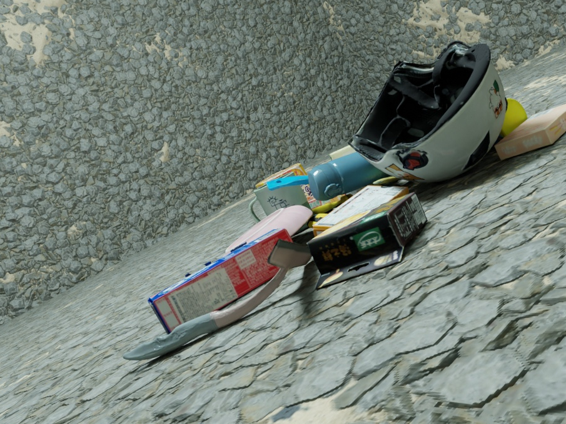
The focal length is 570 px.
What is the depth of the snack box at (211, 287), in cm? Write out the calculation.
Edge pixels: (155, 315), (291, 239)
Physical size across the line of sight ≈ 21.7 cm
Size in pixels = √((291 - 155)² + (315 - 239)²) = 156 px
Depth = focal length × physical size / size in pixels = 570 × 21.7 / 156 = 79.3 cm
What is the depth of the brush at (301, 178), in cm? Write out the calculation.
Edge pixels: (266, 183), (397, 179)
Physical size across the line of sight ≈ 23.8 cm
Size in pixels = √((397 - 266)² + (183 - 179)²) = 131 px
Depth = focal length × physical size / size in pixels = 570 × 23.8 / 131 = 103.6 cm
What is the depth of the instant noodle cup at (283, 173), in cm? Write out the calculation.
Edge pixels: (254, 186), (314, 199)
Physical size across the line of sight ≈ 13.3 cm
Size in pixels = √((314 - 254)² + (199 - 186)²) = 61 px
Depth = focal length × physical size / size in pixels = 570 × 13.3 / 61 = 124.3 cm
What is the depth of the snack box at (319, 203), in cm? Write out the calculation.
Edge pixels: (306, 196), (361, 189)
Physical size across the line of sight ≈ 11.1 cm
Size in pixels = √((361 - 306)² + (196 - 189)²) = 55 px
Depth = focal length × physical size / size in pixels = 570 × 11.1 / 55 = 115.0 cm
